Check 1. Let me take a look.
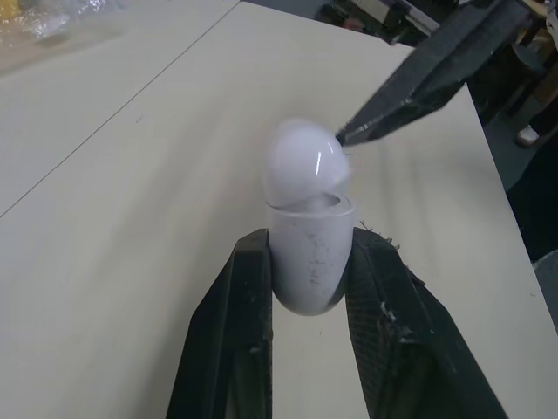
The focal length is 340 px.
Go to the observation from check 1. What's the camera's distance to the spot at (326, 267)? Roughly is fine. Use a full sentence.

The image puts the spot at (326, 267) at a depth of 7 cm.

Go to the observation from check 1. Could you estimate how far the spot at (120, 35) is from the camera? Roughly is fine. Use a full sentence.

The spot at (120, 35) sits 43 cm from the camera.

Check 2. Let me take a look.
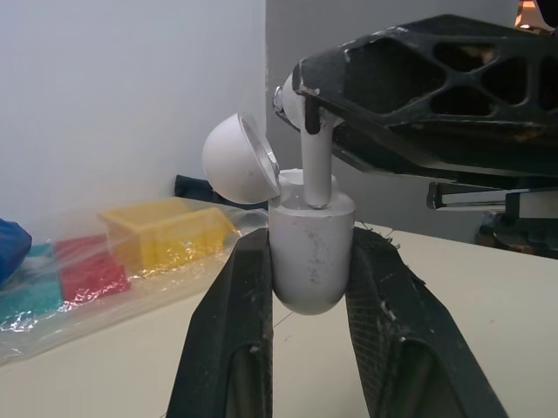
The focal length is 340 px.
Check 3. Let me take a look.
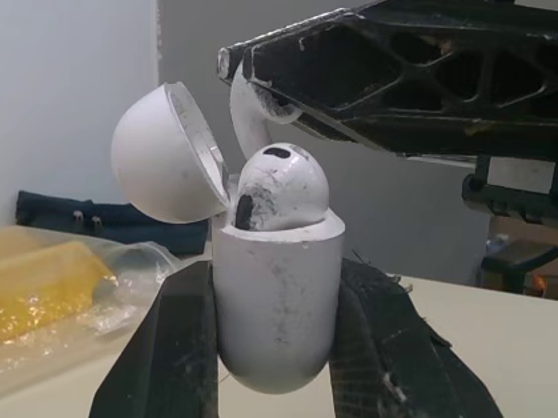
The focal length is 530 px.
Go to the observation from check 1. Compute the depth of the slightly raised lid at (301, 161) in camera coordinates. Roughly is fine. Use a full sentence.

From where the picture was taken, the slightly raised lid at (301, 161) is about 7 cm away.

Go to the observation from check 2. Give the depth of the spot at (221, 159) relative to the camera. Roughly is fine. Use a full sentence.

Judging by eye, the spot at (221, 159) is 8 cm from the camera.

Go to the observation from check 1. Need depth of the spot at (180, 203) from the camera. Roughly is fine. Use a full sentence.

The spot at (180, 203) lies at roughly 26 cm from the camera.

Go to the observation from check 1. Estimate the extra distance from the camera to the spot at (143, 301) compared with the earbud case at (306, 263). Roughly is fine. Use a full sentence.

Along the optical axis, the spot at (143, 301) is offset behind the earbud case at (306, 263) by 13 cm.

